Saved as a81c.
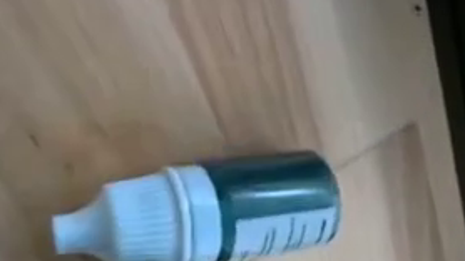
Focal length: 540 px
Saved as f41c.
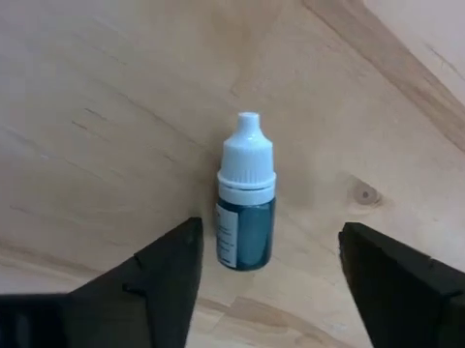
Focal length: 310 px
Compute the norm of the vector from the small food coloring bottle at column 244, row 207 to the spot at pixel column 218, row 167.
Around 1.8 cm, point to point.

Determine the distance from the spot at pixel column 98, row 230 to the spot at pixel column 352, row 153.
Around 9.4 cm.

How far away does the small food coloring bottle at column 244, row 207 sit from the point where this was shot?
Estimated at 9.6 cm.

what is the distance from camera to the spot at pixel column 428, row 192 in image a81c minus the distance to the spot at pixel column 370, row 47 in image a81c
About 2.1 cm.

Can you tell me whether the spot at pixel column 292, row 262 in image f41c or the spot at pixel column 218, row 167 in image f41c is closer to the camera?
I'd say the spot at pixel column 218, row 167 in image f41c.

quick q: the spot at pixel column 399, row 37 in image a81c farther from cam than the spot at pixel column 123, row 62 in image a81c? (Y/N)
Y.

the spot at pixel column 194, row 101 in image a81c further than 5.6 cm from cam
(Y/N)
Y.

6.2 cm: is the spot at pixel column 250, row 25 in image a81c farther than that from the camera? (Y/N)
Y.

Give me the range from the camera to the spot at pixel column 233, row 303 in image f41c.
It's 12.8 cm away.

